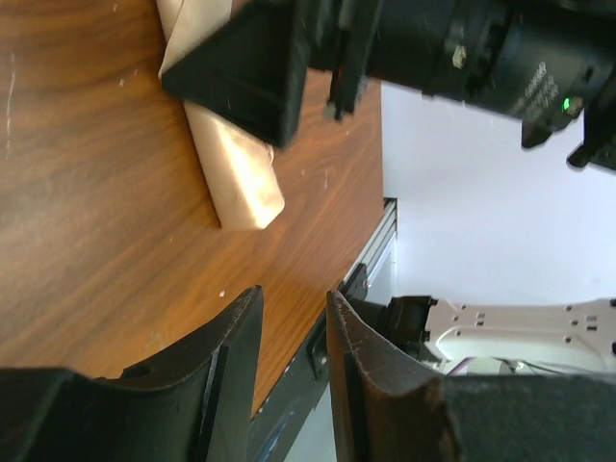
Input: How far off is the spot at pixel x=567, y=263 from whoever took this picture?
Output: 66.5 cm.
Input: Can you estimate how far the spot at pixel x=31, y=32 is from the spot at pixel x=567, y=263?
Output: 77.8 cm.
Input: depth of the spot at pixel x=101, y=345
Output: 22.1 cm.
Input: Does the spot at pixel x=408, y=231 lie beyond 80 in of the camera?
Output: No.
